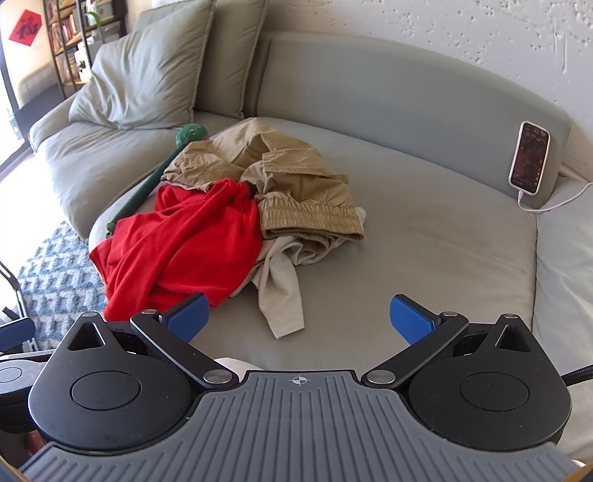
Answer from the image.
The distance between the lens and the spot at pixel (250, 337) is 11.9 in.
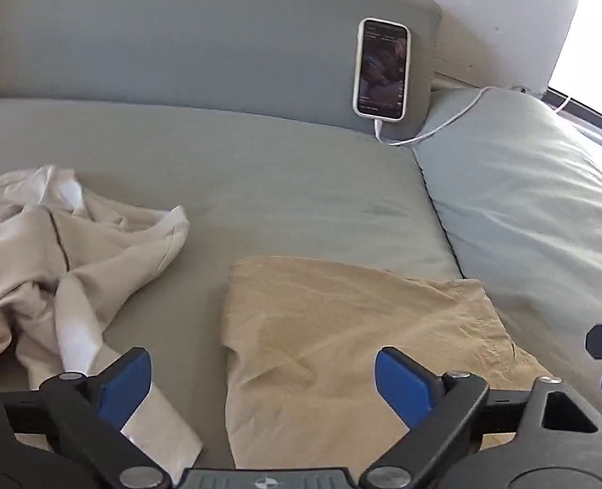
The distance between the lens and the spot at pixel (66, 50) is 21.6 in.
